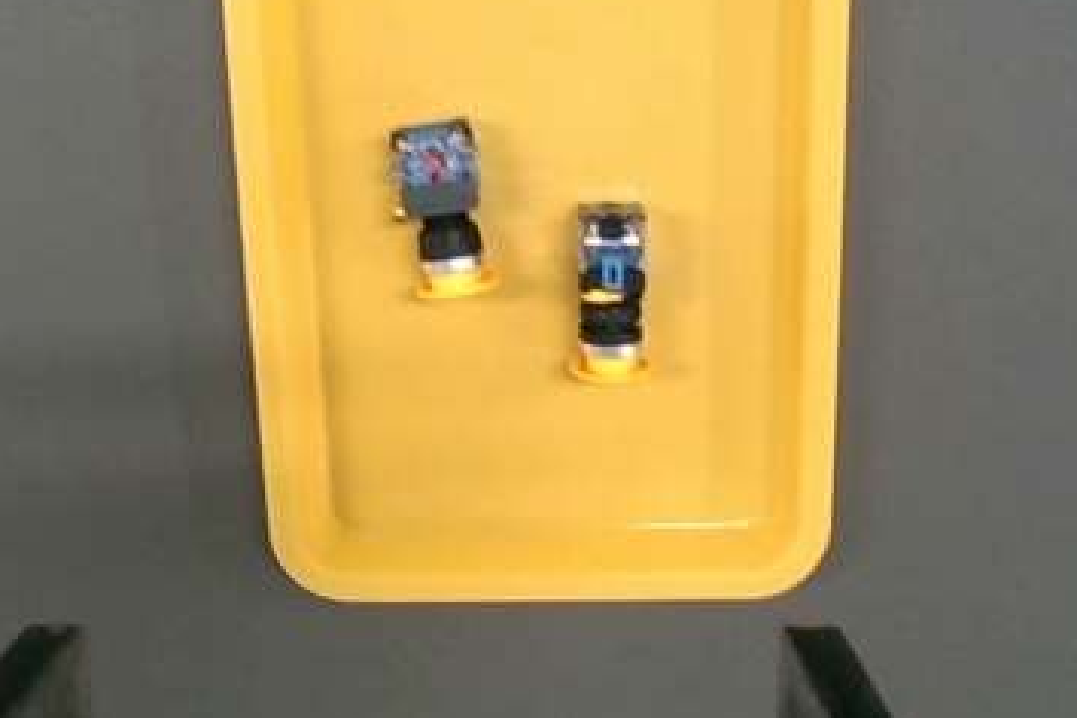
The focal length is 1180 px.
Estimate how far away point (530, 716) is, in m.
0.61
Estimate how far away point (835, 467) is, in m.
0.57
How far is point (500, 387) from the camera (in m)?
0.57
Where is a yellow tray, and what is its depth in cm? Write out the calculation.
Location: (634, 28)
Opposite edges: (244, 238), (837, 232)
Size in pixels = √((837 − 244)² + (238 − 232)²) = 593 px
Physical size ≈ 26.4 cm
Depth = focal length × physical size ÷ size in pixels = 1180 × 26.4 ÷ 593 = 52.5 cm
